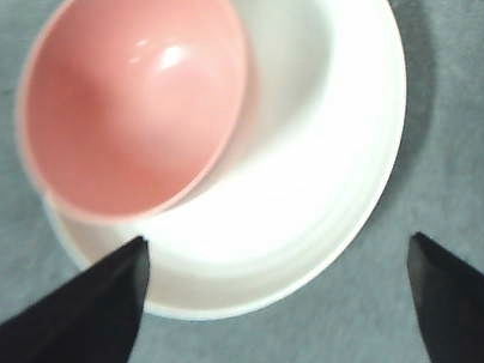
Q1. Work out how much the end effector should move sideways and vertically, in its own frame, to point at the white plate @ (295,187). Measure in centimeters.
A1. Right 1 centimeter and down 5 centimeters

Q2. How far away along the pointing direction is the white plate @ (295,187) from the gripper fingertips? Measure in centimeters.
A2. About 13 centimeters

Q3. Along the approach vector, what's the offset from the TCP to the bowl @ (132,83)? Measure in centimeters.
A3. About 19 centimeters

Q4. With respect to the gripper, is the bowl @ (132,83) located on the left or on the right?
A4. Left

